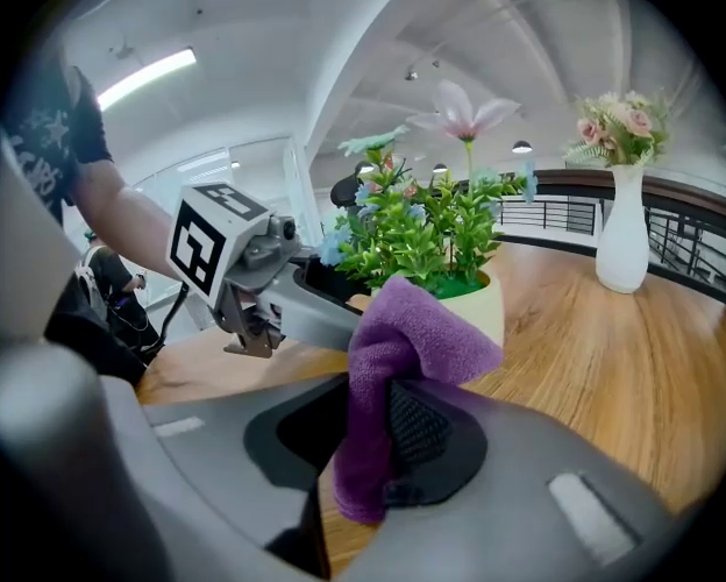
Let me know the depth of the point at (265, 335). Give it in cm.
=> About 14.2 centimeters.
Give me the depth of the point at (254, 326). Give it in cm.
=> About 12.7 centimeters.
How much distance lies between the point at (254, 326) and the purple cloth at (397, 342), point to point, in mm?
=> About 110 millimeters.
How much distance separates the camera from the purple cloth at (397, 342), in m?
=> About 0.099 meters.
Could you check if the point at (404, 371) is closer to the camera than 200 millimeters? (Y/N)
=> Y.
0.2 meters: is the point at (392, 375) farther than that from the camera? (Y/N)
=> N.
